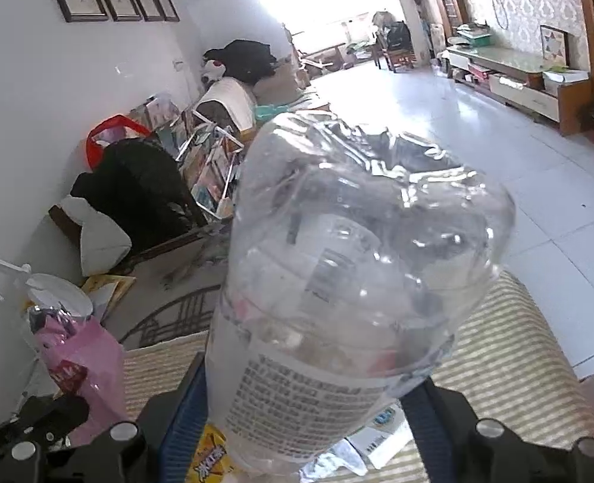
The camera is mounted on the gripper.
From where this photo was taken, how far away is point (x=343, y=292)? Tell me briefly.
The picture puts point (x=343, y=292) at a depth of 0.07 m.

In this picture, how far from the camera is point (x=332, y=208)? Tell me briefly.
The range from the camera to point (x=332, y=208) is 0.07 m.

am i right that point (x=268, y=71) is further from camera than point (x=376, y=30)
no

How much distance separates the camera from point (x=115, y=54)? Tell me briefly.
The distance from the camera to point (x=115, y=54) is 1.46 m.

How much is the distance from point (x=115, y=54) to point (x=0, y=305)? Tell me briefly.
The distance of point (x=115, y=54) from point (x=0, y=305) is about 1.42 m.

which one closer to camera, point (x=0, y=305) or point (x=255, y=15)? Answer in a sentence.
Of the two, point (x=0, y=305) and point (x=255, y=15), the one nearest the camera is point (x=0, y=305).

